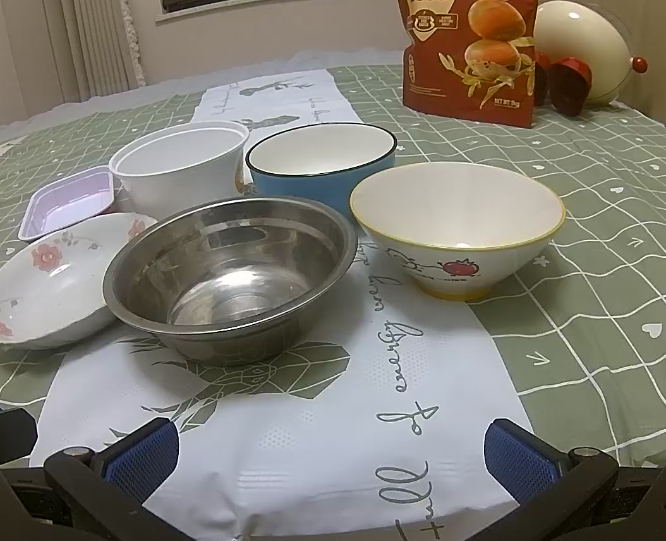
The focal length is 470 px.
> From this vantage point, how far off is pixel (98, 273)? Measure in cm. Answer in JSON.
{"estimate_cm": 39.4}
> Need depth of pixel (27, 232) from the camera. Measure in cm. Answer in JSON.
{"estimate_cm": 45.8}
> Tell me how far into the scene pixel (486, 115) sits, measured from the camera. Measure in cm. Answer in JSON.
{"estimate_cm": 67.8}
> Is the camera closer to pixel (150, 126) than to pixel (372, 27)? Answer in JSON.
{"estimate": true}
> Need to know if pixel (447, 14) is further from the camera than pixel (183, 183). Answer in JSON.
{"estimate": true}
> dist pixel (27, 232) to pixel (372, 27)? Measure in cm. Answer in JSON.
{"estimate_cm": 206.5}
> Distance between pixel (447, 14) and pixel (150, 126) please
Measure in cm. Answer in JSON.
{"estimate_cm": 59.4}
